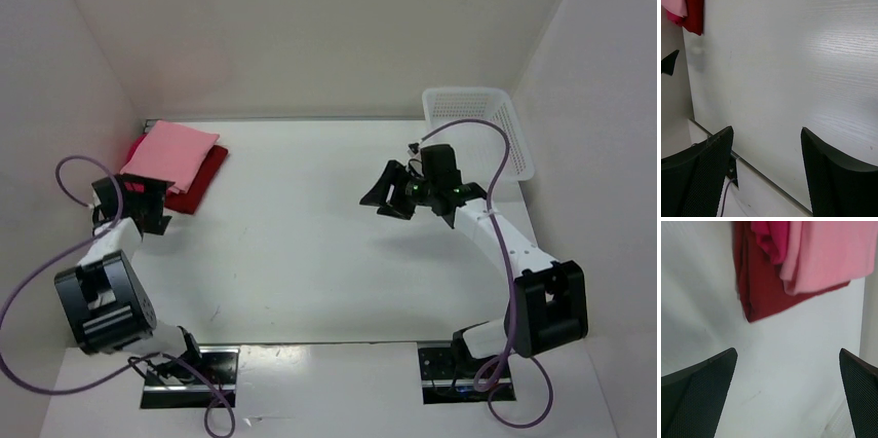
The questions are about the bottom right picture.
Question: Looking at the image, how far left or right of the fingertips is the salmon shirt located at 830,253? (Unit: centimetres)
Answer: 4.6 centimeters to the right

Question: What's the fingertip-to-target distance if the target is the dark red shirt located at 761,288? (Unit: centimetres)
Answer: 8.7 centimeters

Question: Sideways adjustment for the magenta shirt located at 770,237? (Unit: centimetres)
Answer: 1.7 centimeters to the left

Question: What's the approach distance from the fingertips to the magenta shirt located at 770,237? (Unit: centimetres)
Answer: 9.1 centimeters

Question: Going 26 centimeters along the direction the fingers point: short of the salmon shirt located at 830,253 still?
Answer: no

